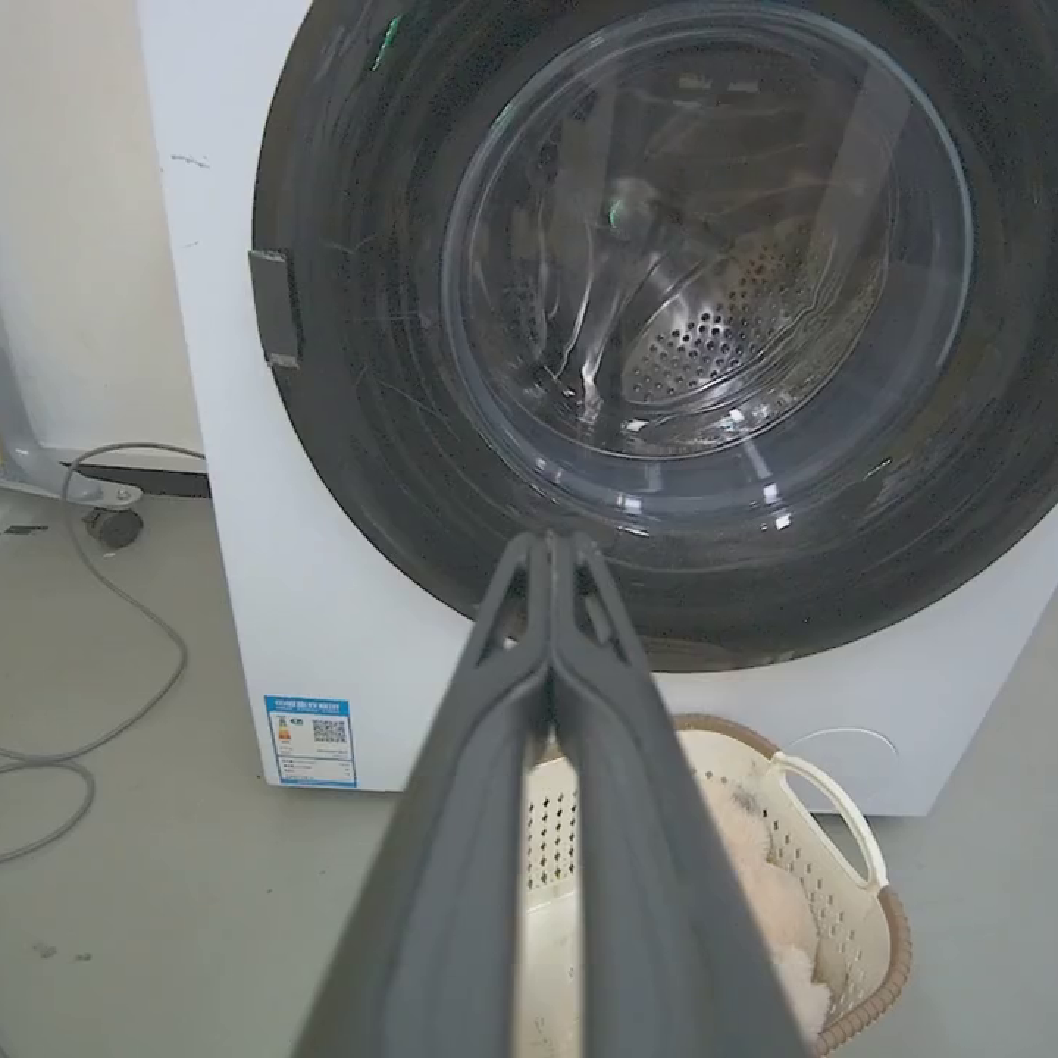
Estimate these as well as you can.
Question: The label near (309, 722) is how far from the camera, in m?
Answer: Approx. 0.611 metres.

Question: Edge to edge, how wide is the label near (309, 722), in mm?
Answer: Approx. 71 millimetres.

